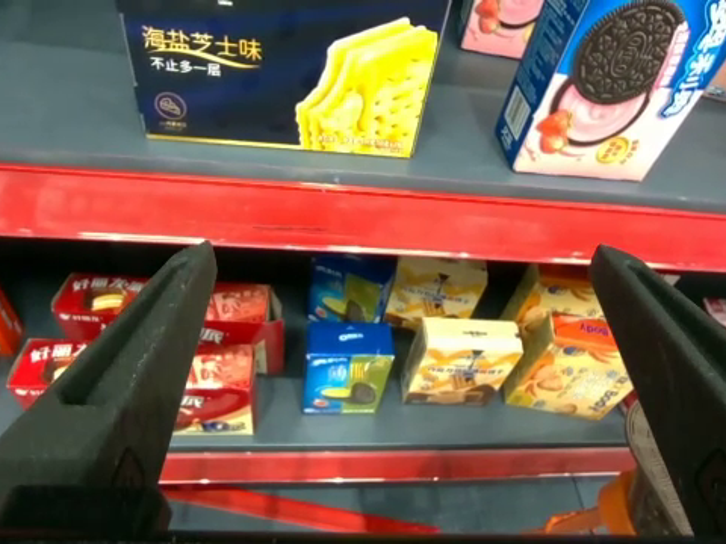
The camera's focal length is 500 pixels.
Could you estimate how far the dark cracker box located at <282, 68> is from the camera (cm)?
approx. 24.0cm
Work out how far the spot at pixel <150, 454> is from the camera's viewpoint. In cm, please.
approx. 8.7cm
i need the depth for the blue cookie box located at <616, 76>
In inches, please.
approx. 10.0in
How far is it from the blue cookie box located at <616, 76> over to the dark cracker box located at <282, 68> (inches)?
approx. 6.8in
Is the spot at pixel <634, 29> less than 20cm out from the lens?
no
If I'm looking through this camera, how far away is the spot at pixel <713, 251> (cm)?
approx. 30.9cm
